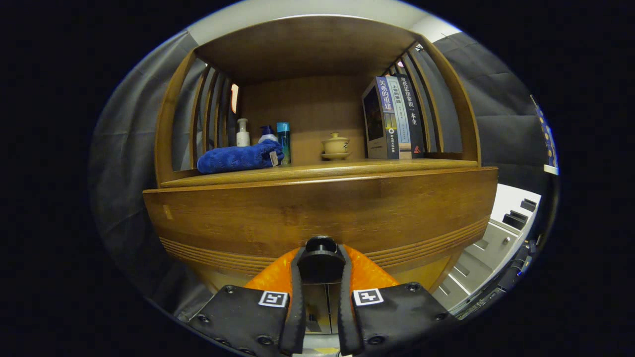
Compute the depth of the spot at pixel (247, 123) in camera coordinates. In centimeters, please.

Approx. 53.7 centimeters

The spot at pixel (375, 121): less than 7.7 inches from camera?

No

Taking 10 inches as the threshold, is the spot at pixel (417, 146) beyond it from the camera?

Yes

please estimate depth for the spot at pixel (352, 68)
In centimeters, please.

Approx. 44.5 centimeters

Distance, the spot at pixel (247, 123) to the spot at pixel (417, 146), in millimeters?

Approx. 580 millimeters

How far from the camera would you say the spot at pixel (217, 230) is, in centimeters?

Approx. 15.6 centimeters

